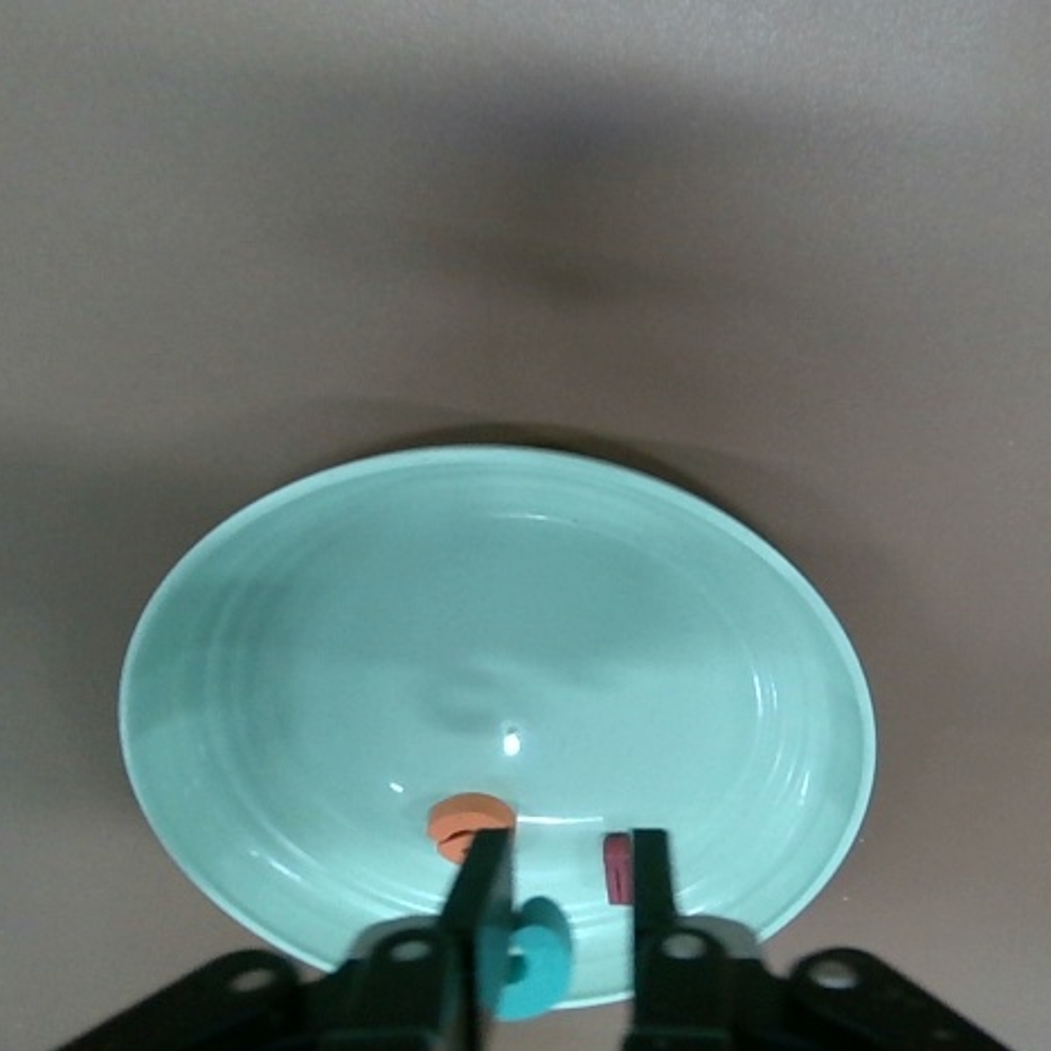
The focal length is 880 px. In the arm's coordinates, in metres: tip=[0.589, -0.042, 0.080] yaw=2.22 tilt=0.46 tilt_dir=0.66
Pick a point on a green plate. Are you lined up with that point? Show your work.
Green plate: at (572, 633)
Where the gripper would land: (580, 633)
Error right in the image ≈ -0.003 m
Error up in the image ≈ 0.000 m
Image right, in the arm's axes = (cos(yaw), sin(yaw)) = (cos(2.22), sin(2.22)) = (-0.605, 0.797)
Image up, in the arm's axes = (-sin(yaw), cos(yaw)) = (-0.797, -0.605)
Move = error right * image right + error up * image up = -0.003 * (-0.605, 0.797) + 0.000 * (-0.797, -0.605) = (0.002, -0.002) m
Goal = tip + move = (0.589, -0.042) + (0.002, -0.002) = (0.591, -0.044) m
Length of the move = sqrt(0.002^2 + (-0.002)^2) = 0.003 m
Lined up (within 0.02 m)? 0.003 < 0.02, so yes
